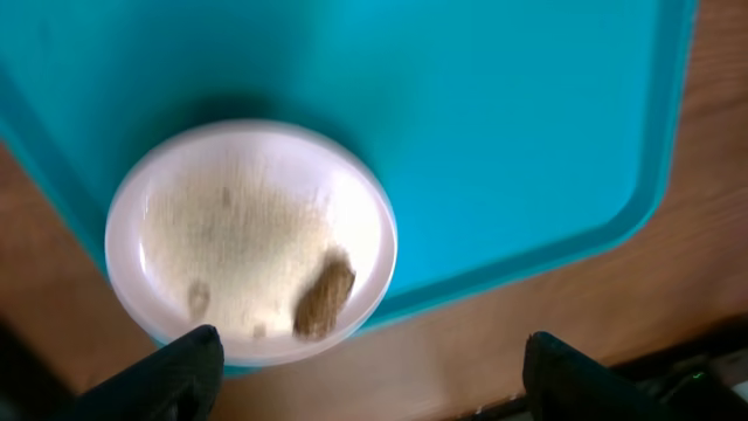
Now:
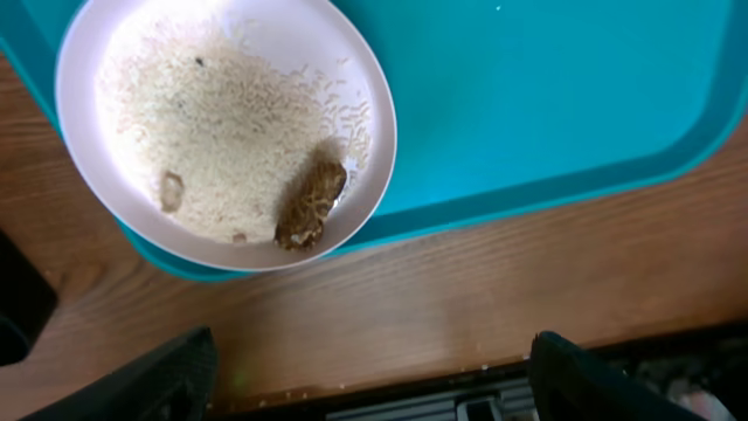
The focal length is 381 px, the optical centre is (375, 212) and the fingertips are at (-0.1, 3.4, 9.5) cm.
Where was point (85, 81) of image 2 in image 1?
[128, 224]
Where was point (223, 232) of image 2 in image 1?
[245, 332]
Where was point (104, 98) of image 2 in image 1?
[143, 234]
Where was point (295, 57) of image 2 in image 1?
[306, 189]
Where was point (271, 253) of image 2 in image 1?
[289, 345]
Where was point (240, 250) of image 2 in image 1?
[259, 345]
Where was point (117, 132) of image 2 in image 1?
[153, 259]
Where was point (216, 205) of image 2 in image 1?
[239, 311]
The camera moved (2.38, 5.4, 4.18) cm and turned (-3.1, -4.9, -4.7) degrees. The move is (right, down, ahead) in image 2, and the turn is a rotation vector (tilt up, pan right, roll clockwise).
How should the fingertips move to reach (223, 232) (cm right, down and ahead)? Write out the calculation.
Match in image 1: (245, 332)
Lens distortion: small
Without the rotation = (245, 332) rotated by (3.1, 4.9, 4.7) degrees = (274, 298)
Parallax in y = 298 − 232 = 66 px
Pixels from centre = 298 − 212 = 86 px
Depth = (focal length × move down − pixels from centre × move ahead) / parallax = (381 × 5.4 − 86 × 4.18) / 66 = (2057.4 − 359.48) / 66 = 1697.92 / 66 = 25.7 cm
Right of the camera = (x − centre x) × depth / focal length = (223 − 375) × 25.7 / 381 = -10.3 cm
Down from the camera = (y − centre y) × depth / focal length = (232 − 212) × 25.7 / 381 = 1.3 cm
From the fingertips = (right, down, depth) − fingertips = (-10.3, 1.3, 25.7) − (-0.1, 3.4, 9.5) = (-10.2, -2.1, 16.2) cm
Is that point where the fingertips would close? no
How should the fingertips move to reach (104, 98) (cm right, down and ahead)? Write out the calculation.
Match in image 1: (143, 234)
Lens distortion: small
Without the rotation = (143, 234) rotated by (3.1, 4.9, 4.7) degrees = (185, 196)
Parallax in y = 196 − 98 = 98 px
Pixels from centre = 196 − 212 = -16 px
Depth = (focal length × move down − pixels from centre × move ahead) / parallax = (381 × 5.4 − (-16) × 4.18) / 98 = (2057.4 − (-66.88)) / 98 = 2124.28 / 98 = 21.7 cm
Right of the camera ≈ -15.7 cm
Down from the camera ≈ -6.5 cm
From the fingertips = (right, down, depth) − fingertips = (-15.7, -6.5, 21.7) − (-0.1, 3.4, 9.5) = (-15.6, -9.9, 12.2) cm
Is that point where the fingertips would close? no
